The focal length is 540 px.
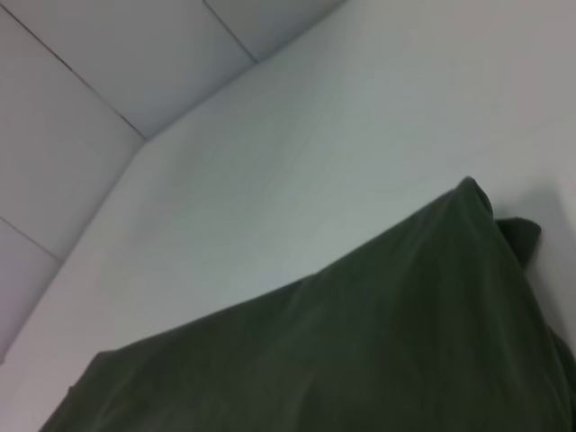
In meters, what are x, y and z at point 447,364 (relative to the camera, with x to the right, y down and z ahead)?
(0.082, 0.077, 0.292)

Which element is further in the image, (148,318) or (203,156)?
(203,156)

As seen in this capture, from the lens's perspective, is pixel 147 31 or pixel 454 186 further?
pixel 147 31

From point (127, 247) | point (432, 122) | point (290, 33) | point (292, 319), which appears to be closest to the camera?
point (292, 319)

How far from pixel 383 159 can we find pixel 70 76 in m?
0.930

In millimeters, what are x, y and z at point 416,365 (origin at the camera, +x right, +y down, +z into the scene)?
(68, 82, 305)

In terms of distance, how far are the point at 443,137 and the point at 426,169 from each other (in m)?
0.037

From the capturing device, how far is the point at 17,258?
100.6 cm

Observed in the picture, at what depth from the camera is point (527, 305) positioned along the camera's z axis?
11.27 inches

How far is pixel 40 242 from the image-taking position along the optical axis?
1.050 m

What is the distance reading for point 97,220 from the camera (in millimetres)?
1106

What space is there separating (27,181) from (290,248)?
764 mm

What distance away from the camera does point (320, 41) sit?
0.878 metres

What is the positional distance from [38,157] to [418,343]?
3.240 feet

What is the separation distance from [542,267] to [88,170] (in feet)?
3.450

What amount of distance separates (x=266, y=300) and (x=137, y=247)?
41.0cm

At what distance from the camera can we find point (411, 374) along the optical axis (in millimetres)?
304

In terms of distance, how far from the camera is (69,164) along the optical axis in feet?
3.749

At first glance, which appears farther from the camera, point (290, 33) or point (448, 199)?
point (290, 33)

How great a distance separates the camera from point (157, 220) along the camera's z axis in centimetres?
84.1

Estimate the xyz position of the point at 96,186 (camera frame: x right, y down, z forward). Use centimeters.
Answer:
(-42.2, -6.9, 117.9)

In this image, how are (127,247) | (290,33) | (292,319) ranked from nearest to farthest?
1. (292,319)
2. (127,247)
3. (290,33)

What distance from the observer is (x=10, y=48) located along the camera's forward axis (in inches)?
43.46
